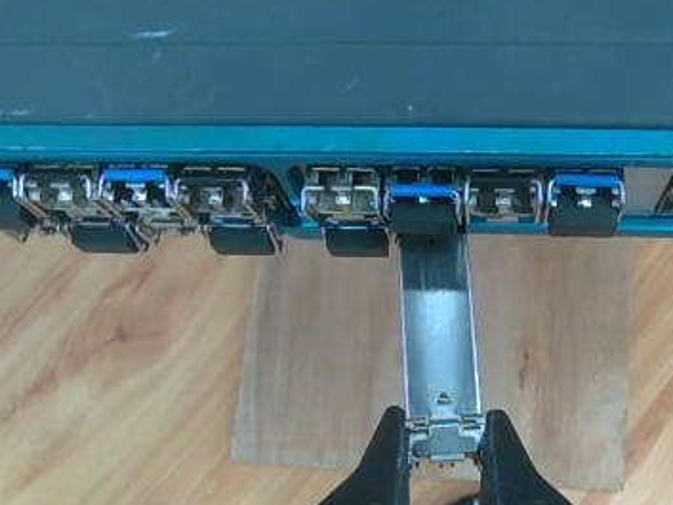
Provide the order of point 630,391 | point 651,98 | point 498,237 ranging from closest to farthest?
point 651,98 → point 630,391 → point 498,237

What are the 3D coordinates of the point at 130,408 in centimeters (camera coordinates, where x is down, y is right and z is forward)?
(9.4, -12.2, 46.1)

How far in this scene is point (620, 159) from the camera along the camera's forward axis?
123 mm

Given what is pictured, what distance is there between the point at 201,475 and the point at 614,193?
364 millimetres

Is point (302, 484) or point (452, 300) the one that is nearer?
point (452, 300)

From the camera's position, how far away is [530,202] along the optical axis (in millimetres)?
132

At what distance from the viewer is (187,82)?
0.454 feet

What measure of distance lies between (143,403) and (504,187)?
0.374 meters

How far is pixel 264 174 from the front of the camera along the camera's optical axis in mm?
143

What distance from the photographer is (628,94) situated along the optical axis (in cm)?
12.3

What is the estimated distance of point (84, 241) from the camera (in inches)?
6.34

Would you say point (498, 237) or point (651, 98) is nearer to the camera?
point (651, 98)

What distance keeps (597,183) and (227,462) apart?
355mm

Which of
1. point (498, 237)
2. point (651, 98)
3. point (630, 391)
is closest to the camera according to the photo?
point (651, 98)

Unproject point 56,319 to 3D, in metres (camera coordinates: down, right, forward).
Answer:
(0.043, -0.171, 0.490)

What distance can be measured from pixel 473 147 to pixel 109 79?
0.213ft

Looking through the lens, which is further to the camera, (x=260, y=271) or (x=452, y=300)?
(x=260, y=271)

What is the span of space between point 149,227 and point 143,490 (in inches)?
12.79

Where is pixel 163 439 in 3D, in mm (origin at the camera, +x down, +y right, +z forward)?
(111, -101, 450)

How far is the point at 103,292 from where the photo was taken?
1.605ft

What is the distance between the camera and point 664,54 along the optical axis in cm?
12.4

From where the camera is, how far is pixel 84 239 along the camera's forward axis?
0.161 m

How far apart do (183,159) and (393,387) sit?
11.88 inches
